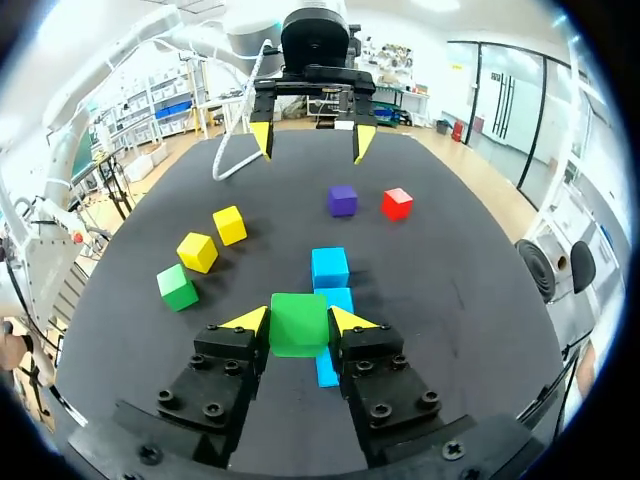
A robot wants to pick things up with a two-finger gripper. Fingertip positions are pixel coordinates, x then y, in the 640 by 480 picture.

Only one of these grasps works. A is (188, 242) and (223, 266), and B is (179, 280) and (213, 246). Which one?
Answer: A

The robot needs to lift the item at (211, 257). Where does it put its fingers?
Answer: [[179, 257], [217, 268]]

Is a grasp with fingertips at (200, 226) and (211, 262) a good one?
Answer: No

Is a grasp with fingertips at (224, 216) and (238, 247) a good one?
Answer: Yes

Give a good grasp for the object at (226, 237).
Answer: [[211, 238], [250, 223]]

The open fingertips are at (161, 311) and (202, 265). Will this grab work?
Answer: No

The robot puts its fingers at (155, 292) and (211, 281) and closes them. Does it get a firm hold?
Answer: Yes

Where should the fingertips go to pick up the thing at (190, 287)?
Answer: [[161, 302], [202, 280]]

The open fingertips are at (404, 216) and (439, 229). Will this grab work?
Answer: No

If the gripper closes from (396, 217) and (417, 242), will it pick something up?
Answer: No

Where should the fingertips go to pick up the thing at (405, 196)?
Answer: [[378, 202], [413, 213]]

